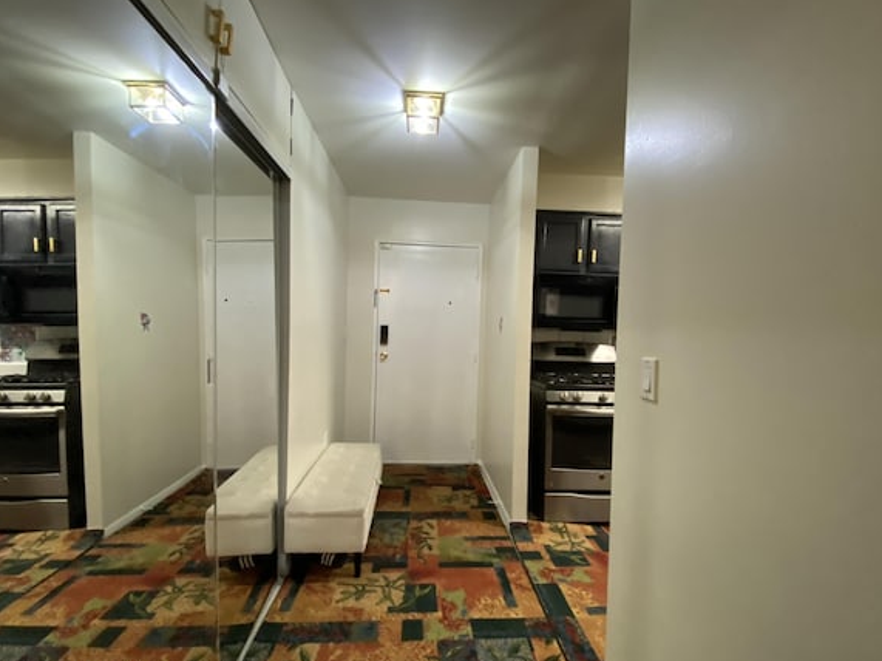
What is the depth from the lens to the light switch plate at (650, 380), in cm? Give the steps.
Opposite edges: (650, 357), (648, 401)
Real size parallel to the image plane ≈ 12.3 cm
Size in pixels = √((650 - 648)² + (401 - 357)²) = 44 px
Focal length ≈ 370 px
Distance from the camera = focal length × real size / size in pixels = 370 × 12.3 / 44 = 103.4 cm
